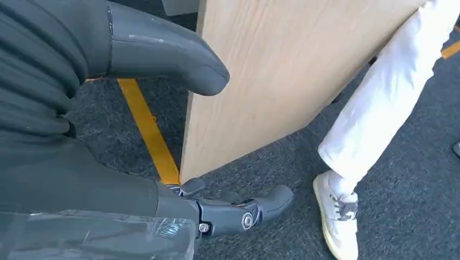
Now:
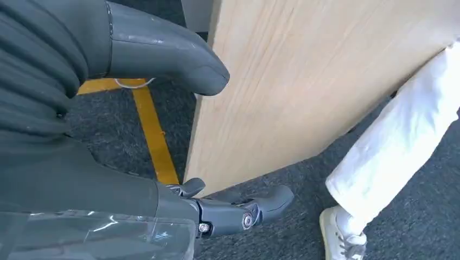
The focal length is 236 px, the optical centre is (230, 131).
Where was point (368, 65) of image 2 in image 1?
[349, 29]
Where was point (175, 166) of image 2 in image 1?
[170, 149]
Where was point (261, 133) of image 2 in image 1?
[253, 104]
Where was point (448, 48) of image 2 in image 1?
[421, 8]
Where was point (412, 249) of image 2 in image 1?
[398, 203]
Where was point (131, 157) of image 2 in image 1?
[125, 145]
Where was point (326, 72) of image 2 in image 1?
[311, 37]
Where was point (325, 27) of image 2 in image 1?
out of view
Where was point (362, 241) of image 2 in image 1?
[354, 199]
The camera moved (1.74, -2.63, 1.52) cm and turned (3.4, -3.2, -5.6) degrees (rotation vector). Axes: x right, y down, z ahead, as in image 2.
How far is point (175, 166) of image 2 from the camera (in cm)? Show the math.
Same point in image 1: (170, 149)
Lens distortion: small
Without the rotation = (170, 149) rotated by (-3.4, 3.2, 5.6) degrees = (181, 158)
Shift in y = 158 - 166 = -8 px, too small to triangulate
Estimated depth: about 77.8 cm
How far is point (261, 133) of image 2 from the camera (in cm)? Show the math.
Same point in image 1: (253, 104)
Lens distortion: small
Without the rotation = (253, 104) rotated by (-3.4, 3.2, 5.6) degrees = (268, 121)
Shift in y = 121 - 133 = -12 px
Pixels from centre = 121 - 131 = -10 px
Depth = (focal length * move down - pixels from centre * move ahead) / shift = (236 * (-2.63) - (-10) * 1.52) / (-12) = (-620.68 - (-15.2)) / (-12) = -605.48 / (-12) = 50.5 cm
